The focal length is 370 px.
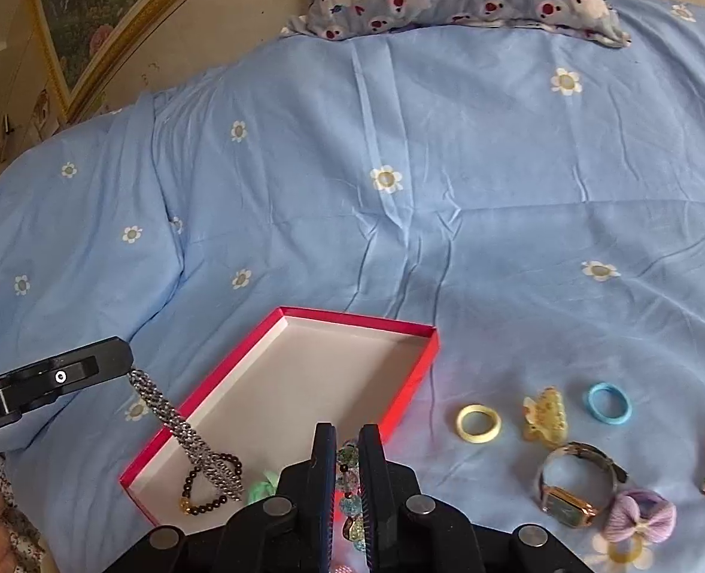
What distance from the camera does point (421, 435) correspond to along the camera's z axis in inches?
10.85

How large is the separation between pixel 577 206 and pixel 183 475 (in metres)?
0.567

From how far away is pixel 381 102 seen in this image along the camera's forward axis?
0.537 m

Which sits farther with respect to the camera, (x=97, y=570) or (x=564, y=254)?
(x=564, y=254)

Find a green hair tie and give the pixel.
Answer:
(264, 488)

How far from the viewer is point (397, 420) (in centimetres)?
28.7

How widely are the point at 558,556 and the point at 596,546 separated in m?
0.173

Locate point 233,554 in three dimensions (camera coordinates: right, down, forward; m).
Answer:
(-0.023, 0.051, 0.055)

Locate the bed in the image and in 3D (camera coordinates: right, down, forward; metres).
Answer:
(455,197), at (0.149, -0.131, 0.511)

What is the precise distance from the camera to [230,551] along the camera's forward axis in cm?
5.5

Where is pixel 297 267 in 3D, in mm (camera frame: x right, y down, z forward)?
(-92, -32, 620)

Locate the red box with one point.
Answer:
(413, 377)

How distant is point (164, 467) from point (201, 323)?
32.8 centimetres

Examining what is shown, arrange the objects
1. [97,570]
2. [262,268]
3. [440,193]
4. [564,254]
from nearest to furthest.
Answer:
1. [97,570]
2. [564,254]
3. [440,193]
4. [262,268]

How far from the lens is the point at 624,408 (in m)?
0.215

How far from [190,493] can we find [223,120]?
67.3 cm

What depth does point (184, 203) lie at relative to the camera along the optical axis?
790 mm

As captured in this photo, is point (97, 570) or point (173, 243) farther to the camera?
point (173, 243)

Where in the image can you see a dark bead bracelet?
(204,494)

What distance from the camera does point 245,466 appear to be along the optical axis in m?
0.292

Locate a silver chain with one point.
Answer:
(192,443)

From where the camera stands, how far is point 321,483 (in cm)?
8.1
